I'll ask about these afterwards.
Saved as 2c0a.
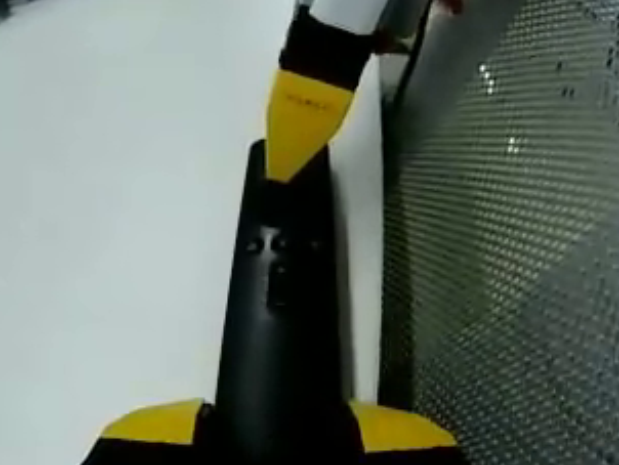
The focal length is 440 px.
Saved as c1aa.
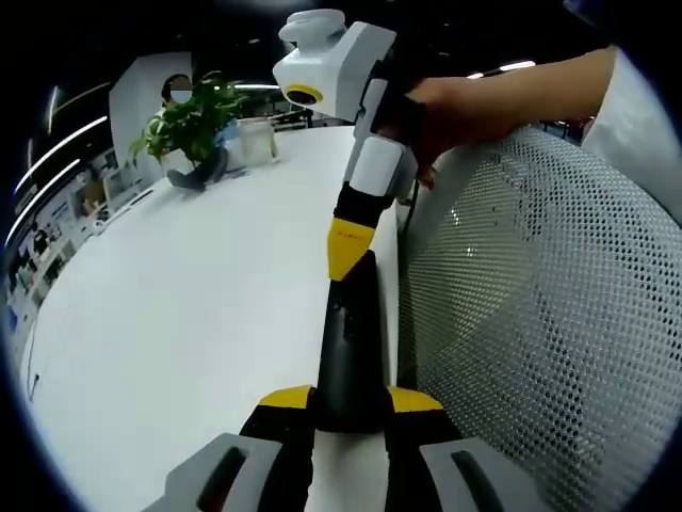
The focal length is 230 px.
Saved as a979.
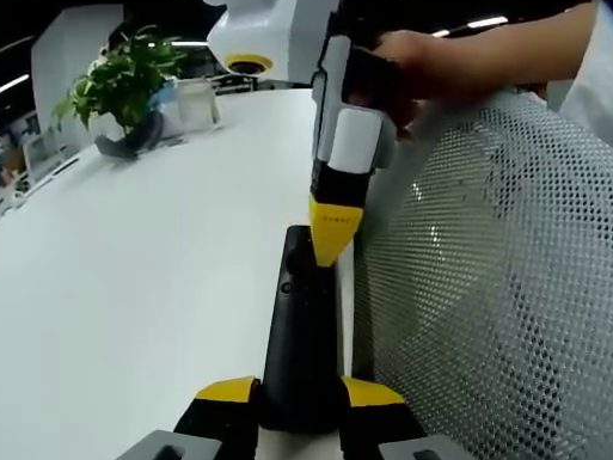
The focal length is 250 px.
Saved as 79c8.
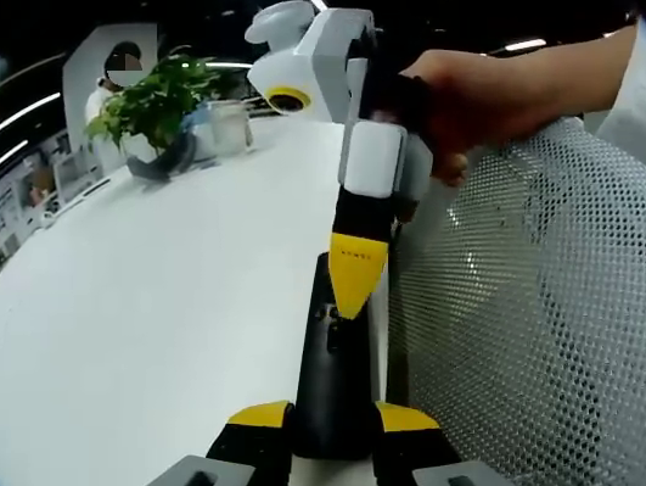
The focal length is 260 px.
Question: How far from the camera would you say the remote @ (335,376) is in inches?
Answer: 4.3

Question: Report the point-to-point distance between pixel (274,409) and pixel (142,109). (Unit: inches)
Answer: 26.5

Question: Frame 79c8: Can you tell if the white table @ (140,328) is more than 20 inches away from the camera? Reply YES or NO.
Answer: NO

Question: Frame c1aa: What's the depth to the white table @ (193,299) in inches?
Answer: 7.3

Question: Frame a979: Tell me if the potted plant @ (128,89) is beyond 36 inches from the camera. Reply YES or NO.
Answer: NO

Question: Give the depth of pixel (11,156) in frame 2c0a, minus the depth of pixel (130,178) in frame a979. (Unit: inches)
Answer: -5.7

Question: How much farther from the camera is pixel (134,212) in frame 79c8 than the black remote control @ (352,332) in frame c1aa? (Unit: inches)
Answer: 9.2

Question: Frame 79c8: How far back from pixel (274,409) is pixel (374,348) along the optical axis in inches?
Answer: 2.3

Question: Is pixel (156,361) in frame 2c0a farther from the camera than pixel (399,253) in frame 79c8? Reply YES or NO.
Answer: NO

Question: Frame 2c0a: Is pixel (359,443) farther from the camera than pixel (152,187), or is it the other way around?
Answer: pixel (152,187)

